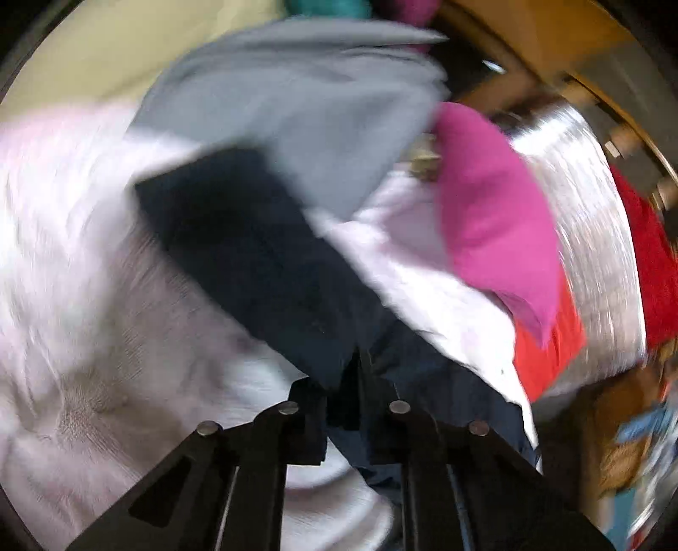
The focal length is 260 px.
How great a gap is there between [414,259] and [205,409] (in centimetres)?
28.8

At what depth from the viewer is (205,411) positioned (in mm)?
106

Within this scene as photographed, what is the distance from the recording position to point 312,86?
7.02 inches

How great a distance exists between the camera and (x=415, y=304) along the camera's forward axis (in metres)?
0.312

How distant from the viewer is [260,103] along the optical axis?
16.3 centimetres

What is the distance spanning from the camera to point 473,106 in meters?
0.413

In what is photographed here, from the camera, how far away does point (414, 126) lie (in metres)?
0.252

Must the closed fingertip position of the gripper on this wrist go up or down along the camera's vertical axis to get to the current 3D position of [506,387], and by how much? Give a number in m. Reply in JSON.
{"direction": "down", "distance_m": 0.174}

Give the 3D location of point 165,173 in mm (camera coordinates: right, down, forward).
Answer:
(-111, -75, 128)

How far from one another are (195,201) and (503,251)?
10.17 inches

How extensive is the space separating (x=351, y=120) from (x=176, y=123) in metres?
0.157

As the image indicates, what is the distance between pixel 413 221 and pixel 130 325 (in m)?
0.318

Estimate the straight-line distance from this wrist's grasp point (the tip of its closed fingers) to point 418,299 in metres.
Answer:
0.222

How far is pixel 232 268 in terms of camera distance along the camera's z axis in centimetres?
12.9

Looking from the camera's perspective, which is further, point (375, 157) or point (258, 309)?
point (375, 157)

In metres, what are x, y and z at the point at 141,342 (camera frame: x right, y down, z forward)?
(-0.096, 0.026, 0.099)

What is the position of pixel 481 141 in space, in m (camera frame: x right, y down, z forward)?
(0.177, -0.183, 0.245)

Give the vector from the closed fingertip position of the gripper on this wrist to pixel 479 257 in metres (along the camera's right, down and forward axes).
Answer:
(0.128, -0.065, 0.078)

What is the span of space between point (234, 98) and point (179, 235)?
123 millimetres

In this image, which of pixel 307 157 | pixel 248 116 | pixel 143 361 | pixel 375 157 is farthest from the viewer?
pixel 375 157

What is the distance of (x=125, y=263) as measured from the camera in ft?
0.343

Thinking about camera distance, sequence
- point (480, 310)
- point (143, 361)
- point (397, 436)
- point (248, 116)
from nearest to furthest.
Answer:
point (397, 436)
point (143, 361)
point (248, 116)
point (480, 310)

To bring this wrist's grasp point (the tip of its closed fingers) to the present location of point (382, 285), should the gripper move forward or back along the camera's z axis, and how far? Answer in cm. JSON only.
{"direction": "forward", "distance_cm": 14.4}

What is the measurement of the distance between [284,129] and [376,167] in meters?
0.105

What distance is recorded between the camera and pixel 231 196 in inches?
5.65

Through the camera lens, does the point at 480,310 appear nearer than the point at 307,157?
No

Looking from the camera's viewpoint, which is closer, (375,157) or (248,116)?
(248,116)
